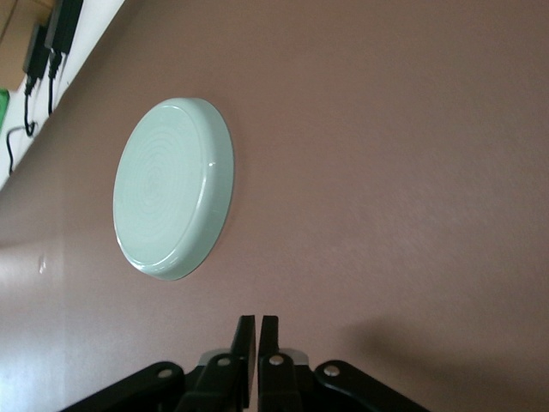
Estimate the true distance between the spot at pixel (x=526, y=330) and the spot at pixel (x=326, y=13). [inches] Number only. Answer: 8.8
Estimate the true distance between the spot at pixel (x=171, y=212) and the spot at pixel (x=89, y=283). [inches] Number only. Answer: 8.6
Estimate the true distance between the spot at pixel (x=261, y=196) and the spot at pixel (x=218, y=331). [inches] Number only. Answer: 4.4
In terms of depth, which comes first from the camera: the spot at pixel (x=171, y=212) or the spot at pixel (x=89, y=283)? Answer: spot at pixel (x=171, y=212)
Estimate depth: the spot at pixel (x=526, y=330). [inches] Number only. Answer: 5.6
What distance is the spot at pixel (x=218, y=331) from the camera at (inches)? Number only. Answer: 10.3
